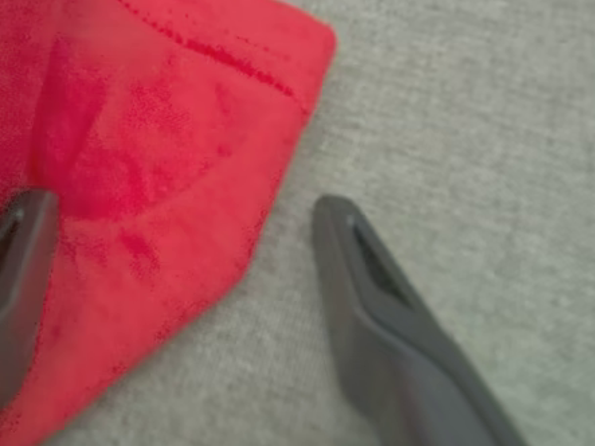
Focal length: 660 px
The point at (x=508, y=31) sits 13 cm from the camera.
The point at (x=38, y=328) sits 8 cm from the camera.
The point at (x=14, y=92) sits 8 cm from the camera.
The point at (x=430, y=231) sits 10 cm from the camera.
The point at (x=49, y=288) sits 9 cm from the camera.
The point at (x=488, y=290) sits 10 cm from the camera.
